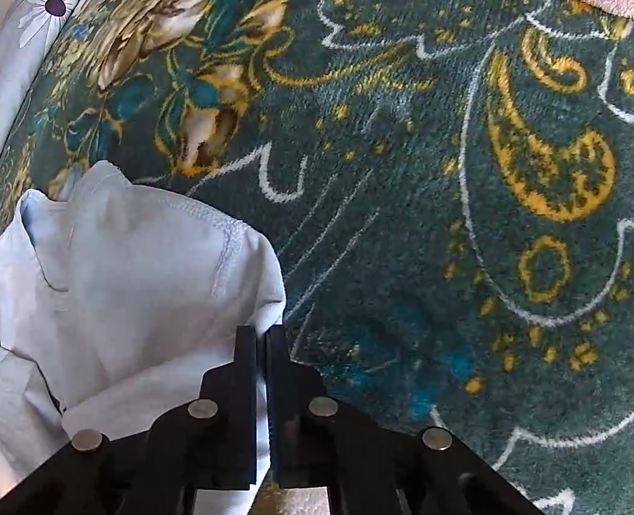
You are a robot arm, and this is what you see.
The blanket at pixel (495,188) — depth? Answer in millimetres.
103 millimeters.
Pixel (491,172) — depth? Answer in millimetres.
104 millimeters.
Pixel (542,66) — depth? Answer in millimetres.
98 millimeters.
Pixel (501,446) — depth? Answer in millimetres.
88 millimeters.
